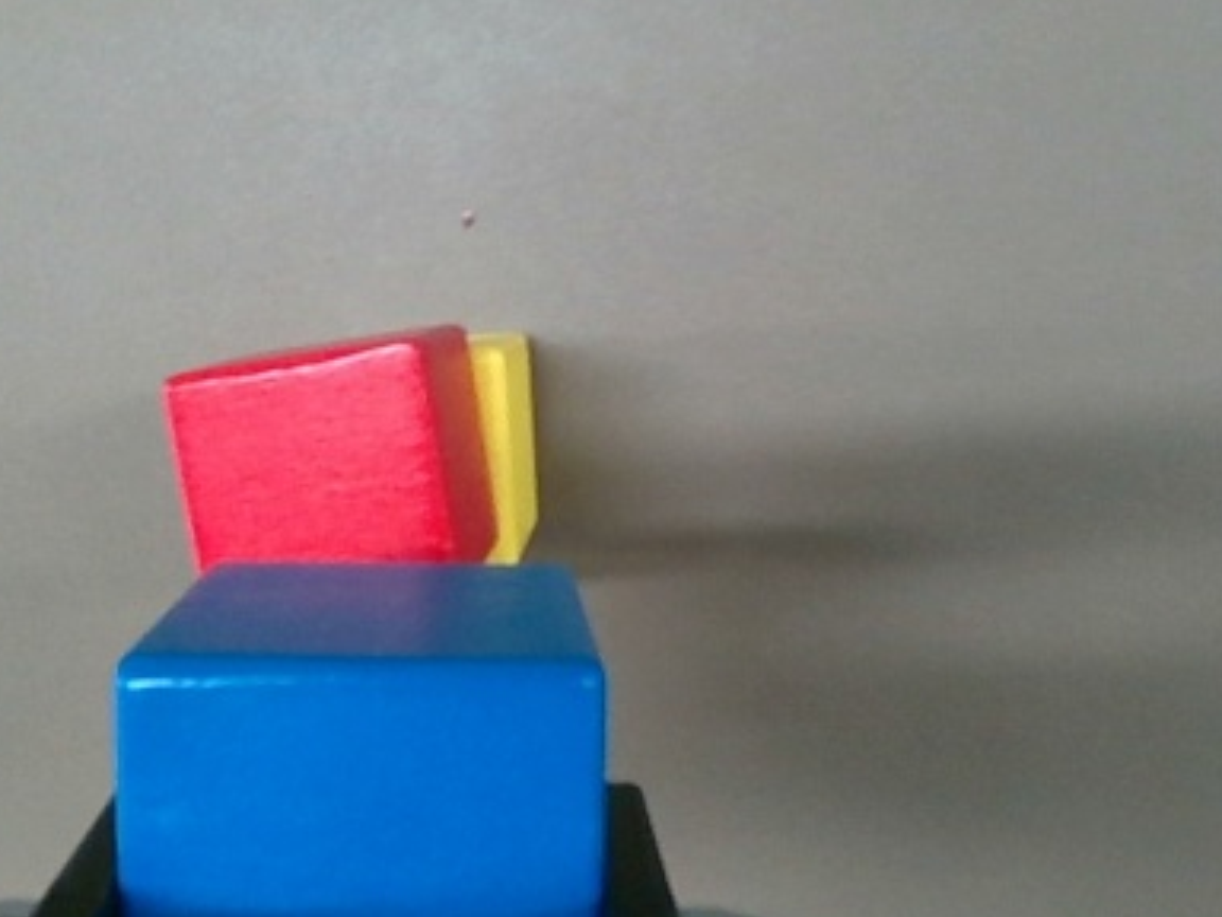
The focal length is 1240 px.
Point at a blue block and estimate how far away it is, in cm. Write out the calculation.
Pixel: (358, 749)
Opposite edges: (119, 837), (603, 837)
Apparent span = 603 − 119 = 484 px
Real span ≈ 5.1 cm
Distance from the camera = focal length × real span ÷ apparent span = 1240 × 5.1 ÷ 484 = 13.1 cm
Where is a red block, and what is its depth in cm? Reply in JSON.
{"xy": [329, 453], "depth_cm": 22.1}
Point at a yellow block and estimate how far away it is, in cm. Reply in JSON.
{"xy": [501, 358], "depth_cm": 26.9}
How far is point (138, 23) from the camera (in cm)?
31.9
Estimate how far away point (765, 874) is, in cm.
32.0
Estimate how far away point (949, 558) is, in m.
0.302
